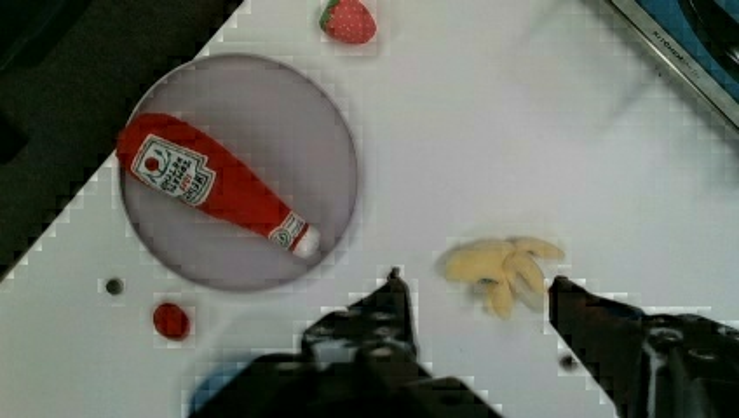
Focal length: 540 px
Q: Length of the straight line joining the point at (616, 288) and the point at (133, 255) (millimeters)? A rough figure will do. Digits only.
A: 521
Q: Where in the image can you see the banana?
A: (506, 265)
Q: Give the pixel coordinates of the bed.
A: Not visible
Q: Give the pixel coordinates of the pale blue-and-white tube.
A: Not in frame
